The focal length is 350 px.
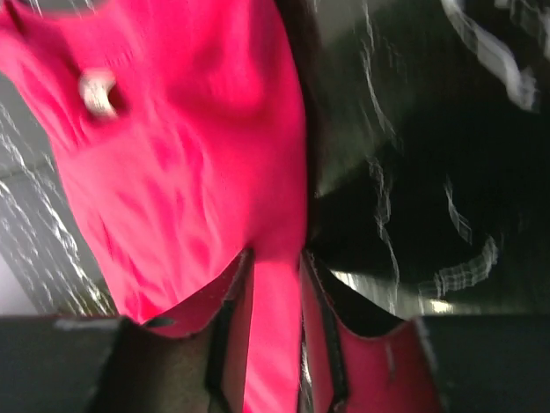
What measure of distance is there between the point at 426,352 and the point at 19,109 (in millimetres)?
369

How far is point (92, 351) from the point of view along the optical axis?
0.107 ft

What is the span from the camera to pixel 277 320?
16.7cm

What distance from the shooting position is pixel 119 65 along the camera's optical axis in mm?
172

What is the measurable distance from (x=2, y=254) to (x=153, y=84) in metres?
0.79

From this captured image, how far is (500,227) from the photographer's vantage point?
0.317 feet

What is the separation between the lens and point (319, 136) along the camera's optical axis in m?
0.12

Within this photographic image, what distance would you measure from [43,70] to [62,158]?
0.182ft

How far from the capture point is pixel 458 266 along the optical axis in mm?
109

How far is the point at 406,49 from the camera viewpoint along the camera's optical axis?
0.308 ft

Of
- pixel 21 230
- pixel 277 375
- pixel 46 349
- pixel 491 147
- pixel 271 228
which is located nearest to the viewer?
pixel 46 349

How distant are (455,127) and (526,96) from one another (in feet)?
0.06

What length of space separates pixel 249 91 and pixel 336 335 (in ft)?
0.29

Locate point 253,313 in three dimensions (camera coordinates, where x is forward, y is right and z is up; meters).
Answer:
(0.167, -0.010, -0.052)

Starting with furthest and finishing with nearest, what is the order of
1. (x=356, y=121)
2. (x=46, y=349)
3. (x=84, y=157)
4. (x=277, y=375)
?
(x=84, y=157), (x=277, y=375), (x=356, y=121), (x=46, y=349)

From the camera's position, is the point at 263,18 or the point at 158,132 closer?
the point at 263,18

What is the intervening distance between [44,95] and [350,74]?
19.3 cm

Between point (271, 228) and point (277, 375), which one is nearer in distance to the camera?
point (271, 228)

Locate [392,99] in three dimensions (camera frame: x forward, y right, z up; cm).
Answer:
(10.2, 3.5, 3.2)

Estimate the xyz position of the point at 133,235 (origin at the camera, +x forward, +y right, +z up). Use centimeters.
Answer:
(22.2, -9.1, -1.9)

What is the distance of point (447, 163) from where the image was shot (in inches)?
3.90

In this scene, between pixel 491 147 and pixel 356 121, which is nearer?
pixel 491 147

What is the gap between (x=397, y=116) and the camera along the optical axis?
0.10 meters
